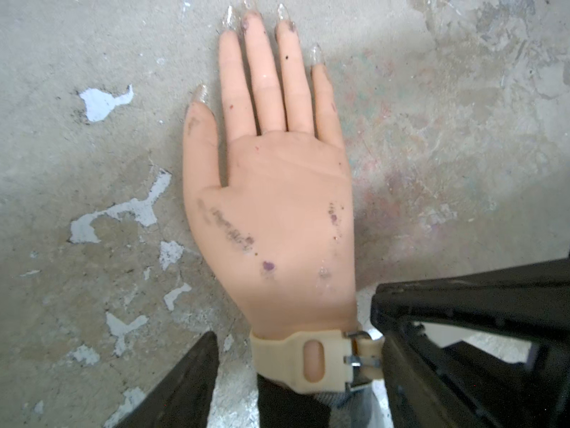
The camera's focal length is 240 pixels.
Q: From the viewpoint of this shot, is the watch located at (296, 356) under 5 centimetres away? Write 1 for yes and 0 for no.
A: 0
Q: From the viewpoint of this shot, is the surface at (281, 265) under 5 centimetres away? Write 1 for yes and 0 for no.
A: 0
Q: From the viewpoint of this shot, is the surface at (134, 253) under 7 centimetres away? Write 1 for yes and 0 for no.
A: 0
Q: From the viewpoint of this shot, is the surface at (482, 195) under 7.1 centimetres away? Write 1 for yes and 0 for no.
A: 0
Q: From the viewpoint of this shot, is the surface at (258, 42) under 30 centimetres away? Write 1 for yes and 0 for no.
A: 1
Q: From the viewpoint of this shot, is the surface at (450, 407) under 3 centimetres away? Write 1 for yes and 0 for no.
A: 0
